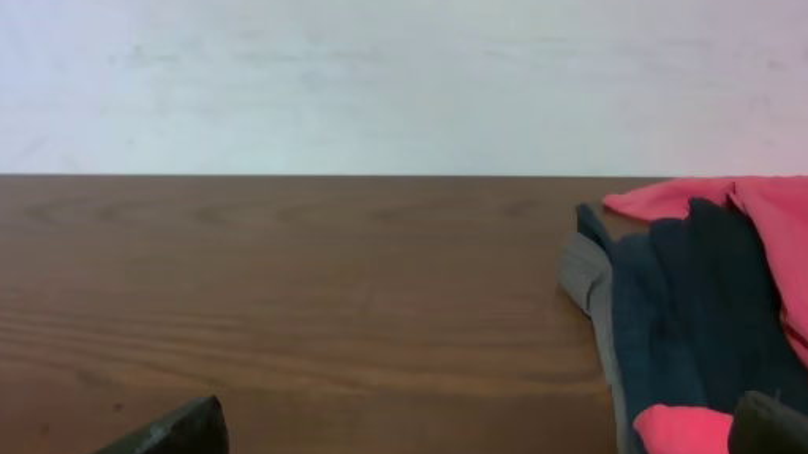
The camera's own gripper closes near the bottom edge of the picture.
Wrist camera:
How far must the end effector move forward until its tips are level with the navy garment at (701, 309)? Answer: 23.8 cm
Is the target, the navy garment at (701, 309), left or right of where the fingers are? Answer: Right
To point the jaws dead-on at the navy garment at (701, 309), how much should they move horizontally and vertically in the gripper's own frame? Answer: Right by 15.7 cm, down by 11.6 cm
